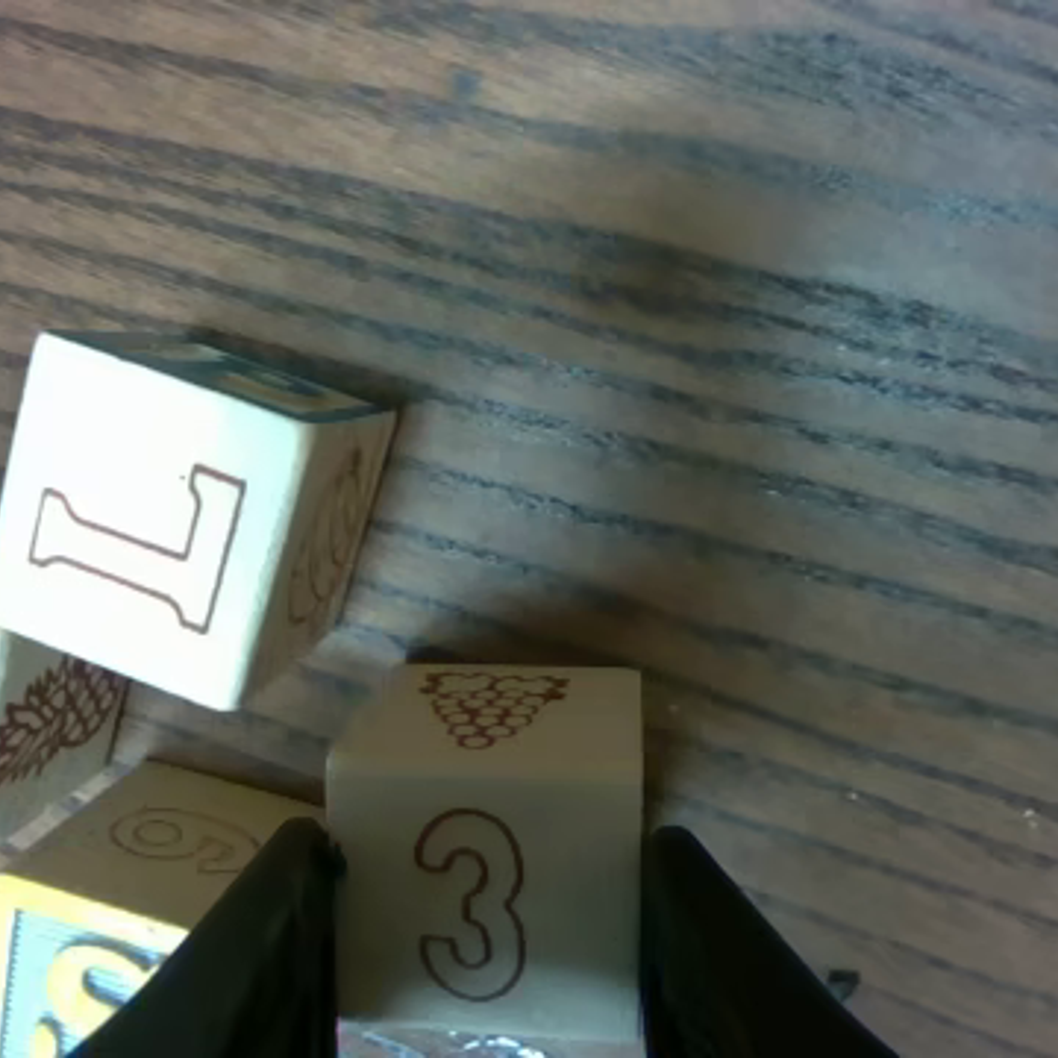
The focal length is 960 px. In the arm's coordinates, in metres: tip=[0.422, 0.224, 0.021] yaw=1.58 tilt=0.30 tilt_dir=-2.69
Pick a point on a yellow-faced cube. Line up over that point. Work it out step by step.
Yellow-faced cube: at (107, 891)
Where the gripper would land: (513, 874)
Error right in the picture ≈ -0.043 m
Error up in the picture ≈ -0.005 m
Picture right, in the arm's axes = (cos(yaw), sin(yaw)) = (cos(1.58), sin(1.58)) = (-0.009, 1.000)
Picture up, in the arm's axes = (-sin(yaw), cos(yaw)) = (-1.000, -0.009)
Move = error right * picture right + error up * picture up = -0.043 * (-0.009, 1.000) + (-0.005) * (-1.000, -0.009) = (0.005, -0.043) m
Goal = tip + move = (0.422, 0.224) + (0.005, -0.043) = (0.427, 0.181) m
Length of the move = sqrt(0.005^2 + (-0.043)^2) = 0.043 m
Lined up to begin with (within 0.02 m)? 0.043 >= 0.02, so no
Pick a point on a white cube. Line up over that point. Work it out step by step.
White cube: at (486, 762)
Where the gripper would land: (513, 874)
Error right in the picture ≈ -0.002 m
Error up in the picture ≈ 0.014 m
Picture right, in the arm's axes = (cos(yaw), sin(yaw)) = (cos(1.58), sin(1.58)) = (-0.009, 1.000)
Picture up, in the arm's axes = (-sin(yaw), cos(yaw)) = (-1.000, -0.009)
Move = error right * picture right + error up * picture up = -0.002 * (-0.009, 1.000) + 0.014 * (-1.000, -0.009) = (-0.014, -0.002) m
Goal = tip + move = (0.422, 0.224) + (-0.014, -0.002) = (0.408, 0.222) m
Length of the move = sqrt((-0.014)^2 + (-0.002)^2) = 0.014 m
Lined up to begin with (within 0.02 m)? 0.014 < 0.02, so yes
